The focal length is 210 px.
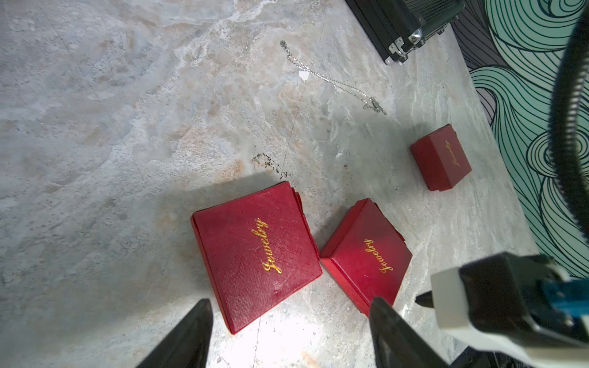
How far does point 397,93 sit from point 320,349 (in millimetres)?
390

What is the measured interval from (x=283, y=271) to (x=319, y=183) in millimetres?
114

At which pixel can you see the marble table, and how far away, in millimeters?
[95, 127], 165 millimeters

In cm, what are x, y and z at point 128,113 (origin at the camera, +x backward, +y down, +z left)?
(-17.7, -6.0, 13.9)

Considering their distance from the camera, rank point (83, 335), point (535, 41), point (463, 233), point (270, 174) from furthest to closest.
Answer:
point (535, 41)
point (463, 233)
point (270, 174)
point (83, 335)

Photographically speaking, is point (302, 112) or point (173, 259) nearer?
point (173, 259)

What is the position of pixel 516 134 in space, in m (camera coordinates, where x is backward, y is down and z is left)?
(-0.545, -0.133, -0.597)

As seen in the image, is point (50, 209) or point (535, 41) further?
point (535, 41)

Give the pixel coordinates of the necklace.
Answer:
[334, 82]

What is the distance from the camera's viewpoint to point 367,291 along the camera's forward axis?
0.675ft

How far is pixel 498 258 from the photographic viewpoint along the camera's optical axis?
112 millimetres

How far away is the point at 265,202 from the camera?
0.573 ft

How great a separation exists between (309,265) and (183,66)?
0.219m

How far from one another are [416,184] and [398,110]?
0.127 metres

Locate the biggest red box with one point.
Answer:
(255,254)

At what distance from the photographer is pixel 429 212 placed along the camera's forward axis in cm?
33.2

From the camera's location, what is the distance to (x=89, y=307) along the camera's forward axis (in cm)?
14.0

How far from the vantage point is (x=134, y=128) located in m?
0.177

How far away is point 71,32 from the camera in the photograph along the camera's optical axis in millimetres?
173

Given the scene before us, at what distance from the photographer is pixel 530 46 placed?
505mm
